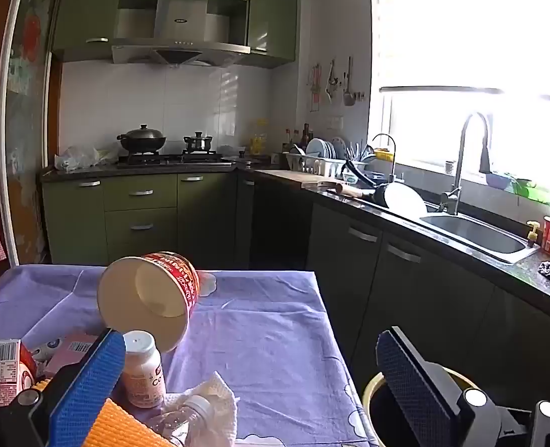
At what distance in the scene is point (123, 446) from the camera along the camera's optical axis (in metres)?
0.151

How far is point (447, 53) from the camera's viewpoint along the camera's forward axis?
1.199 m

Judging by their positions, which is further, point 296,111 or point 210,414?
point 296,111

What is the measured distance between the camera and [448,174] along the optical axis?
1.250 meters

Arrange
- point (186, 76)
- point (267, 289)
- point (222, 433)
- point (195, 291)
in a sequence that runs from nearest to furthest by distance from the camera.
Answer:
point (222, 433)
point (195, 291)
point (267, 289)
point (186, 76)

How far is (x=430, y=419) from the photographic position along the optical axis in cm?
6.6

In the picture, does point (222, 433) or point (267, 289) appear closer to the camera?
point (222, 433)

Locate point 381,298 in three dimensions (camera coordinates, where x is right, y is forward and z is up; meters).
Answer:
(0.344, 0.930, -0.233)

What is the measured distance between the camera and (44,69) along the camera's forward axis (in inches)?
55.05

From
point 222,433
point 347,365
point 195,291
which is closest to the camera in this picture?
point 222,433

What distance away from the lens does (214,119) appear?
92.66 inches

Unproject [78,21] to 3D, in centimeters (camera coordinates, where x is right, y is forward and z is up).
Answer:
(-123.0, 139.6, 137.7)

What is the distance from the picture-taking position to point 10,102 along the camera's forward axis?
0.953 metres

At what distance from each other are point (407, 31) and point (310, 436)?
73.16 inches

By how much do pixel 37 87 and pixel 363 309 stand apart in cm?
208.5

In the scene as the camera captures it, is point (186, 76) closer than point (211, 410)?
No

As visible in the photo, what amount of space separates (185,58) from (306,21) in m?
0.958

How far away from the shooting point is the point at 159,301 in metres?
0.434

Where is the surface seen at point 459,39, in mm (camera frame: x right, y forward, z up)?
(921, 1119, 916)

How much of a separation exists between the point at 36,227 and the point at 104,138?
0.892 metres

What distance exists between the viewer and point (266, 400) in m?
0.315

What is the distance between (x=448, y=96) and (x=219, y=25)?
184.5 centimetres

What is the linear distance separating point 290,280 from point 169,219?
58.80 inches
